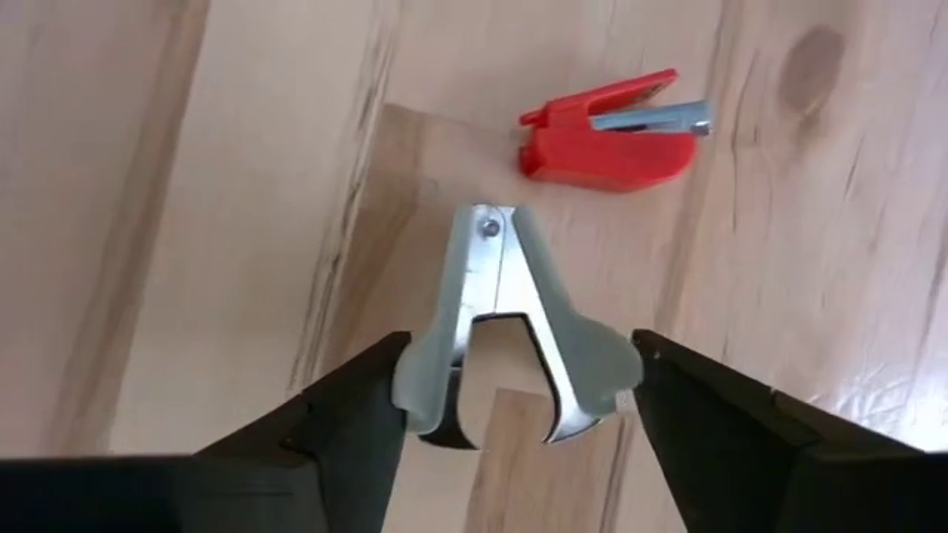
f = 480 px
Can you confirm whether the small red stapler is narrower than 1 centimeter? no
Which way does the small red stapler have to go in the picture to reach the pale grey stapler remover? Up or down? down
